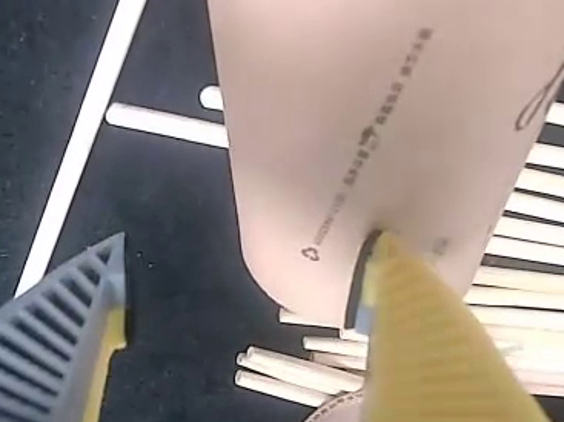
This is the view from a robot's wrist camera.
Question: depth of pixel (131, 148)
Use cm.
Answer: Its depth is about 17.6 centimeters.

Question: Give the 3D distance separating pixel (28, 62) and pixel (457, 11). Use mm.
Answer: approx 107 millimeters

